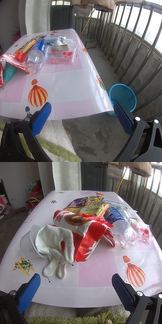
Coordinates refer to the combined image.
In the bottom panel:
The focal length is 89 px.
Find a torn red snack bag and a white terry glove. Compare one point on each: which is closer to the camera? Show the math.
Torn red snack bag: at (89, 234), depth ~ 14.9 cm
White terry glove: at (55, 243), depth ~ 18.6 cm
Comparison: 14.9 < 18.6
Answer: torn red snack bag
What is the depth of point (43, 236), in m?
0.20
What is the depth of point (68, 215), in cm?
18.2
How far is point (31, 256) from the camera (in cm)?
19.3
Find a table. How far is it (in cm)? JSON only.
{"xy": [103, 269], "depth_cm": 19.8}
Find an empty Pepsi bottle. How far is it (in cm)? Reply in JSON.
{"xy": [117, 218], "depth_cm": 21.5}
